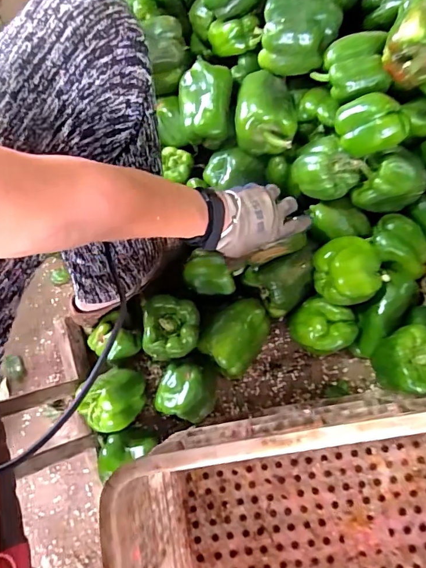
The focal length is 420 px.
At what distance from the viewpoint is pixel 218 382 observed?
674 millimetres

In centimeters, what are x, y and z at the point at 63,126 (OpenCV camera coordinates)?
(-11.8, -12.5, 31.4)

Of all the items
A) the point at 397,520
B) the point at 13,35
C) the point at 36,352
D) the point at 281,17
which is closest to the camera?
the point at 13,35

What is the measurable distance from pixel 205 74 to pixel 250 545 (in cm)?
66.7

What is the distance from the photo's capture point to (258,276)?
2.037 feet

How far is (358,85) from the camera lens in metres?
0.55

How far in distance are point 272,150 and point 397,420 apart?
0.41 metres

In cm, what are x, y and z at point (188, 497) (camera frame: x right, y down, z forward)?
(-3.7, 30.0, 64.0)

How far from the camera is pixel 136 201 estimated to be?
319mm

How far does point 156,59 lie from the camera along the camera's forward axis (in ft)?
2.01

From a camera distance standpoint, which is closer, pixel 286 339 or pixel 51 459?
pixel 51 459

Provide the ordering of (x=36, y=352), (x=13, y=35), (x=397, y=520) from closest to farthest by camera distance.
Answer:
(x=13, y=35), (x=397, y=520), (x=36, y=352)

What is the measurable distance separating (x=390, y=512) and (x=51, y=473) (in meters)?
0.49

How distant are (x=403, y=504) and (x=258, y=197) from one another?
45.8 cm

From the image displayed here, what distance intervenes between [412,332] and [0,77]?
528 millimetres

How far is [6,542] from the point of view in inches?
15.21

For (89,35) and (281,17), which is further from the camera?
(281,17)

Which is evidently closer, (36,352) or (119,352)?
(119,352)

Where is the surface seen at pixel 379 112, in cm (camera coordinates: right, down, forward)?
(20.8, -21.8, 51.6)

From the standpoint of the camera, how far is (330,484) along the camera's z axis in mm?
627

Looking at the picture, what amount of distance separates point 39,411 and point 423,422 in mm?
552

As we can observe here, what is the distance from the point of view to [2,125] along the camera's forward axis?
29.4 centimetres

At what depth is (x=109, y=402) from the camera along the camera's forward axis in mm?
599
